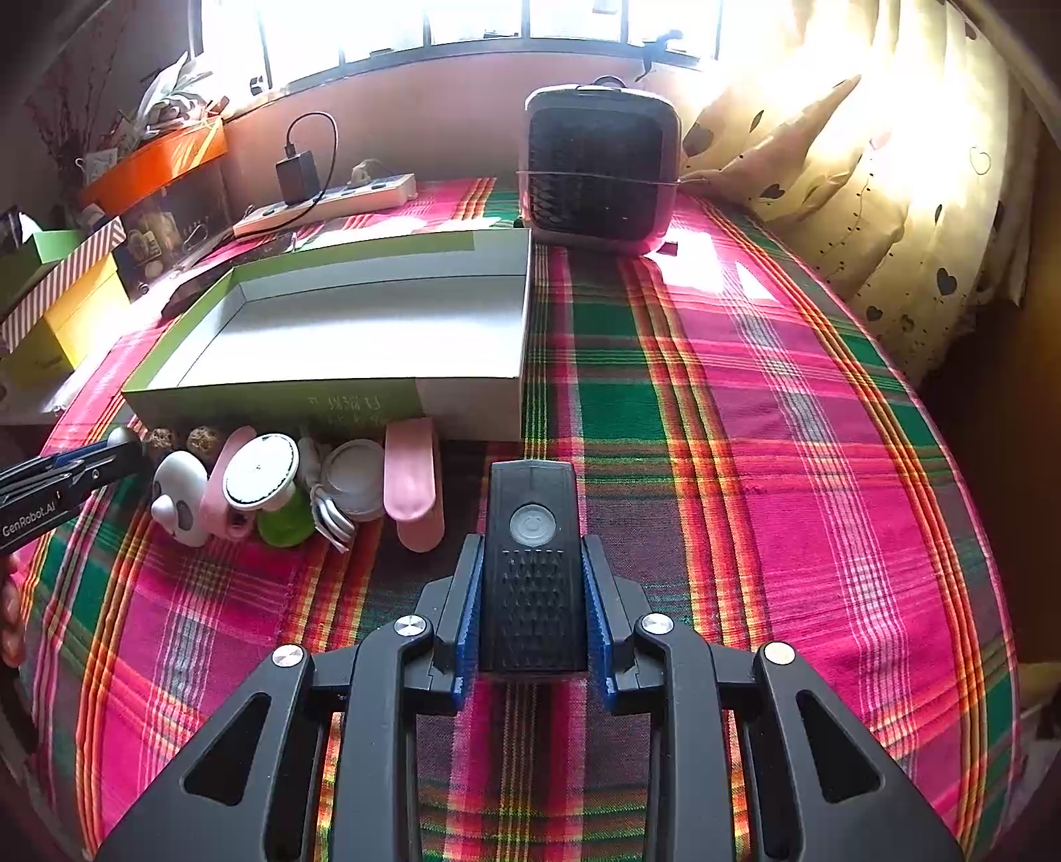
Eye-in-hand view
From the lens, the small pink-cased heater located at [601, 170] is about 234 mm away.
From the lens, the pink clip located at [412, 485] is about 131 mm away.
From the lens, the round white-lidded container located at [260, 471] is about 123 mm away.
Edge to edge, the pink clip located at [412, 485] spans 20 mm.
